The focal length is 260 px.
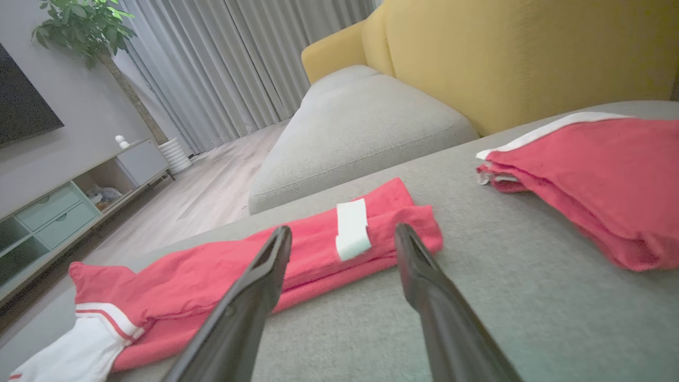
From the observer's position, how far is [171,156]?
2957 mm

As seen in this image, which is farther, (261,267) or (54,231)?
(54,231)

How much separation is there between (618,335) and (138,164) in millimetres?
3095

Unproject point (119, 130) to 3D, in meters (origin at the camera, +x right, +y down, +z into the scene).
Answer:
(-2.330, -0.866, 2.686)

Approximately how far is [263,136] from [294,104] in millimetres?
698

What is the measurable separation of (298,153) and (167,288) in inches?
18.33

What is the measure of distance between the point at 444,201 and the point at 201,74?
3.920 m

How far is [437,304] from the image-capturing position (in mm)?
72

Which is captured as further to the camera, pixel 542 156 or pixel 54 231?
pixel 54 231

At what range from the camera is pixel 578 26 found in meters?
0.377

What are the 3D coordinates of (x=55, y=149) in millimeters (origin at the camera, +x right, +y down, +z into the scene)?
(-2331, -514, 2026)

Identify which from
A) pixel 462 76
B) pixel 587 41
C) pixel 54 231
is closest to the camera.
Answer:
pixel 587 41

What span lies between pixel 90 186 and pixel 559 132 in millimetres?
3114

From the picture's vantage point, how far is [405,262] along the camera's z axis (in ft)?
0.299

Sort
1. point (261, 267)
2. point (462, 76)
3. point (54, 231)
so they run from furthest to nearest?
point (54, 231)
point (462, 76)
point (261, 267)

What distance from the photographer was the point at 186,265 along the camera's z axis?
278mm

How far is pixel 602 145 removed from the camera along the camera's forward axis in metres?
0.191

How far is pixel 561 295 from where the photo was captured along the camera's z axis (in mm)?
149

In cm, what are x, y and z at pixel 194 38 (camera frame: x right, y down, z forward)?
(-173.2, -206.7, 304.3)

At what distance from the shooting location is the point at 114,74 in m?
2.549

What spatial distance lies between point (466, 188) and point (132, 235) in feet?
7.246

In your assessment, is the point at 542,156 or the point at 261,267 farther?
the point at 542,156

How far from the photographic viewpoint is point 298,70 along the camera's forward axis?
324.4 cm
